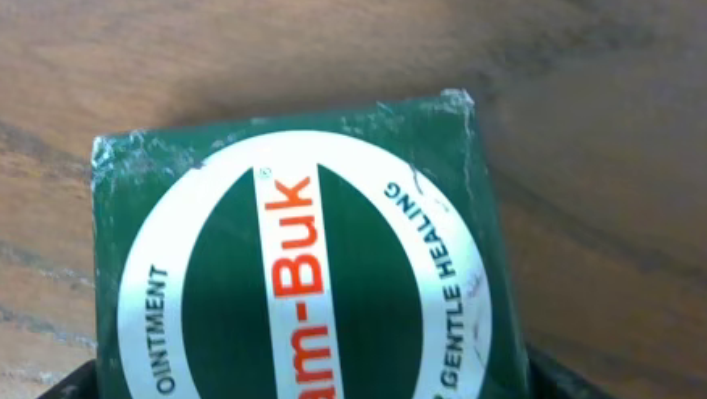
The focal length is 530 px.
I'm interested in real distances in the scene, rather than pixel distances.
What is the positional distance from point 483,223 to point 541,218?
0.114 ft

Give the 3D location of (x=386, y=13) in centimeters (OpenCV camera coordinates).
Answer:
(0.7, -4.0, 11.6)

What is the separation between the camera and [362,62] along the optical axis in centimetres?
11.3

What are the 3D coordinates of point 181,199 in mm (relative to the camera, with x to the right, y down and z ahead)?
(-26, 0, 77)

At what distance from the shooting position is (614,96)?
11.7cm

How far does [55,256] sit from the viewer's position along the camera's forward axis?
0.100 m

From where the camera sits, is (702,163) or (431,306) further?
(702,163)

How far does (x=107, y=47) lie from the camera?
10.9 centimetres

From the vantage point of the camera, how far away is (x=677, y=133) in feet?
0.384

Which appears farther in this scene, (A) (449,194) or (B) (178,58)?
(B) (178,58)

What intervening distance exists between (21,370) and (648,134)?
13.7cm

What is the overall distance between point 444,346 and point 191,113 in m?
0.069

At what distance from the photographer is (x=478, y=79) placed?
115 mm

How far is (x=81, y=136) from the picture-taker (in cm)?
10.5

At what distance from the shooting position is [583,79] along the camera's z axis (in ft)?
0.384

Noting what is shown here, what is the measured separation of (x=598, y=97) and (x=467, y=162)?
0.165 feet

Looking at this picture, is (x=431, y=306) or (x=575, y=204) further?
(x=575, y=204)

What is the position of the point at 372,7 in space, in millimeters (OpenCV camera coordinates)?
(4, -42, 116)

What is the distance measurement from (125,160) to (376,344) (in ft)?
0.154

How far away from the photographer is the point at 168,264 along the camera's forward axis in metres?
0.075

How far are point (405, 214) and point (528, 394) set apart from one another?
32 mm
